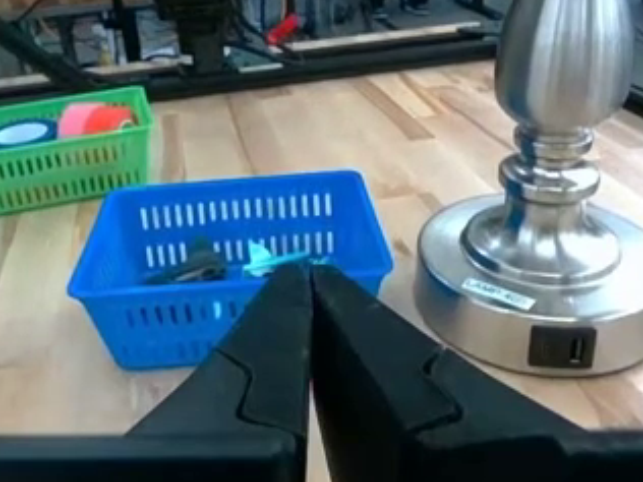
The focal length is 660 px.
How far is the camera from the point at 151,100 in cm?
71.9

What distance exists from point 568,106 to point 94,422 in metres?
0.26

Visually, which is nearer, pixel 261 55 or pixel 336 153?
pixel 336 153

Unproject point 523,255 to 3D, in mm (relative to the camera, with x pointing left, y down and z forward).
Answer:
(-98, 6, 337)

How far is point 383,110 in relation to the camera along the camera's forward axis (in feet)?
2.17

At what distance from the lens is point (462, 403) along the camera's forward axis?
0.07m

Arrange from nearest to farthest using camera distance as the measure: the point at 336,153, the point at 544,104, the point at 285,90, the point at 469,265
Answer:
1. the point at 544,104
2. the point at 469,265
3. the point at 336,153
4. the point at 285,90

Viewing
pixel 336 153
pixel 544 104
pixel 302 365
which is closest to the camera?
pixel 302 365

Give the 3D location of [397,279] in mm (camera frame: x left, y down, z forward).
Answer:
(-45, 22, 406)

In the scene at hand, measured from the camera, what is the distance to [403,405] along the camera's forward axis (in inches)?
2.61

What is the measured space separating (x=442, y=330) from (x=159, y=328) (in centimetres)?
14.4

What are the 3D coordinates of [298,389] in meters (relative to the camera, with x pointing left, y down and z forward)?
(0.003, 0.015, 0.068)

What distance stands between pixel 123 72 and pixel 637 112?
1.765 ft

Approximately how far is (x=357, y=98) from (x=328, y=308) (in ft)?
2.06

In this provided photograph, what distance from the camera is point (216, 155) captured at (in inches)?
22.93

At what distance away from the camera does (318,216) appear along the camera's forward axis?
1.340ft

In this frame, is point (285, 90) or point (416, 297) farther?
point (285, 90)

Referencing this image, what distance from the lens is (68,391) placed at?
1.072 feet

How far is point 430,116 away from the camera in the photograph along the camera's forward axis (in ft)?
2.09

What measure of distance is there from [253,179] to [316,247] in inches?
2.28

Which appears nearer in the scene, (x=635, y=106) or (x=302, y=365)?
(x=302, y=365)

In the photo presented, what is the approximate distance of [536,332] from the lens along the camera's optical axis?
0.32 meters

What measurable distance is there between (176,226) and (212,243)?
0.081 ft
